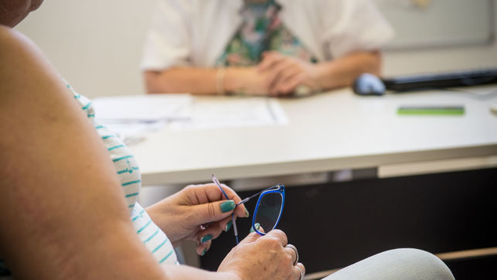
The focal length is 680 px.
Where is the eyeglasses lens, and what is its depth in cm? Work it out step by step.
Position in the image: (268, 210)
Edge pixels: (264, 231), (274, 192)
Span in the image = √((274 - 264)² + (231 - 192)²) = 40 px
Physical span ≈ 5.5 cm
Distance from the camera = focal length × physical span / span in the image = 680 × 5.5 / 40 = 93.5 cm
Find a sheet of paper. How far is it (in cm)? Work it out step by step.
Position in the image: (233, 114)
Edge pixels: (170, 124), (283, 110)
Span in the image = √((283 - 170)² + (124 - 110)²) = 114 px
Physical span ≈ 23.4 cm
Distance from the camera = focal length × physical span / span in the image = 680 × 23.4 / 114 = 139.6 cm
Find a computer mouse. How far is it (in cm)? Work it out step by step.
Position in the image: (369, 85)
Edge pixels: (353, 83), (384, 87)
Span in the image = √((384 - 353)² + (87 - 83)²) = 31 px
Physical span ≈ 7.0 cm
Distance from the camera = focal length × physical span / span in the image = 680 × 7.0 / 31 = 153.5 cm
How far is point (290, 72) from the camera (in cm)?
153.7
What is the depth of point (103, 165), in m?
0.730
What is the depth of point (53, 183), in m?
0.698
